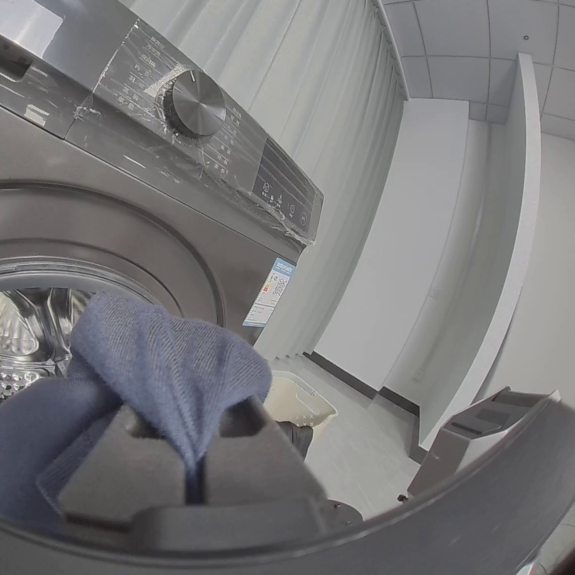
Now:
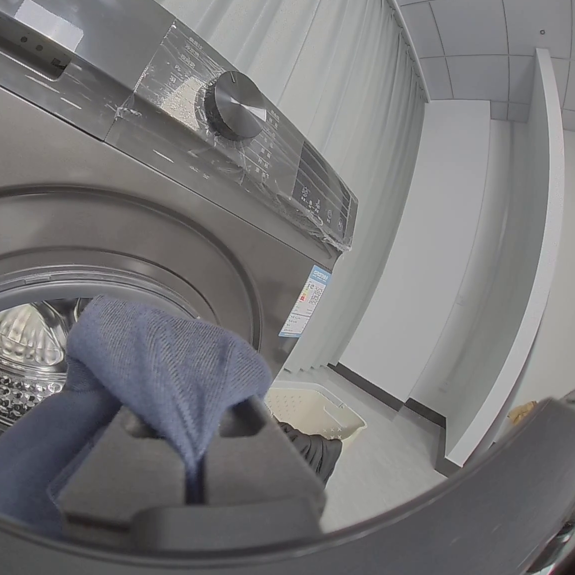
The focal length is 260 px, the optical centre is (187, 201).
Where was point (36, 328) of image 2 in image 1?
[11, 318]
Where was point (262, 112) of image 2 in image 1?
[222, 111]
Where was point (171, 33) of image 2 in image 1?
[133, 33]
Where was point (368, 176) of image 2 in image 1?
[344, 171]
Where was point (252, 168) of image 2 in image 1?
[211, 165]
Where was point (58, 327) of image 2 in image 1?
[33, 317]
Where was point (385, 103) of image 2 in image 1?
[363, 100]
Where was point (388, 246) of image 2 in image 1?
[362, 240]
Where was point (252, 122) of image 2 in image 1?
[211, 120]
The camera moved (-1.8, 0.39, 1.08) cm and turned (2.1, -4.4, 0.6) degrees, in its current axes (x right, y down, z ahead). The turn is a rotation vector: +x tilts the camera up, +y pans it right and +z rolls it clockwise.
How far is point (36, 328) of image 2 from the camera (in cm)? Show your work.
Match in image 1: (11, 318)
Lens distortion: too large to triangulate
Estimated depth: about 44.4 cm
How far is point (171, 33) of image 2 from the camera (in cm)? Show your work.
Match in image 1: (133, 33)
Lens distortion: too large to triangulate
Estimated depth: about 18.4 cm
